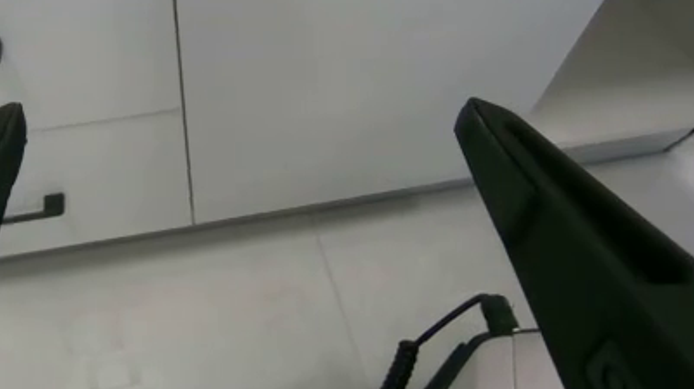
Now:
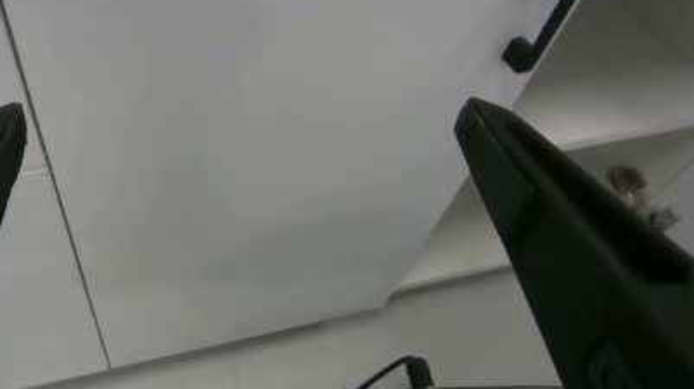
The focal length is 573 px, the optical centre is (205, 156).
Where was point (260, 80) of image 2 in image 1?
out of view
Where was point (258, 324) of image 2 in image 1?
[356, 178]
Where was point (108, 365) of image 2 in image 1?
[192, 220]
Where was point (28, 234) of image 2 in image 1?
out of view
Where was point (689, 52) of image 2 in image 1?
out of view
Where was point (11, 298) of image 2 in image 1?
[104, 96]
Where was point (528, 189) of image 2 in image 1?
on the gripper
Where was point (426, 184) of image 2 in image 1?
out of view
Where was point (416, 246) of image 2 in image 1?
[543, 78]
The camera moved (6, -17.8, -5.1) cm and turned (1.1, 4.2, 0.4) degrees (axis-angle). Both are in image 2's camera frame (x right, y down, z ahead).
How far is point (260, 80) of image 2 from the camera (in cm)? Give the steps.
Same point in image 1: out of view, so can't triangulate
Depth by eye ~ 39.3 cm
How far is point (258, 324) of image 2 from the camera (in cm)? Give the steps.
Same point in image 1: (356, 178)
Lens distortion: small
With the camera's turn undone = (356, 178) rotated by (-1.1, -4.2, -0.4) degrees = (312, 188)
Shift in y = 188 - 324 = -136 px
Pixels from centre = 188 - 156 = 32 px
Depth = (focal length * move down - pixels from centre * move ahead) / shift = (573 * (-17.8) - 32 * (-5.1)) / (-136) = (-10199.4 - (-163.2)) / (-136) = -10036.2 / (-136) = 73.8 cm
